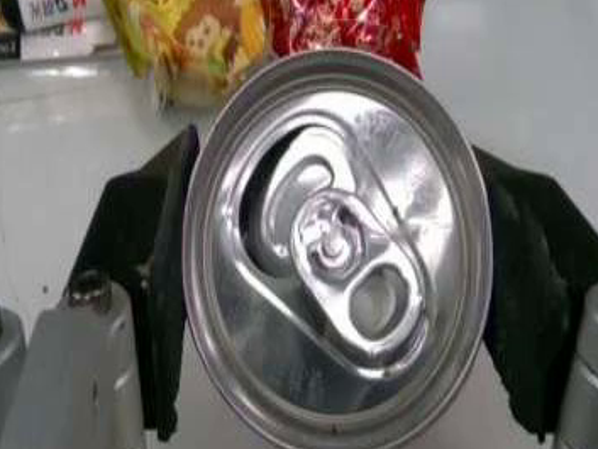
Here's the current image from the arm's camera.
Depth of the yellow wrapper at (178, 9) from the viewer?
approx. 0.222 m
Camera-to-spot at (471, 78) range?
approx. 0.210 m
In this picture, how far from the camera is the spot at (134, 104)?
approx. 0.225 m
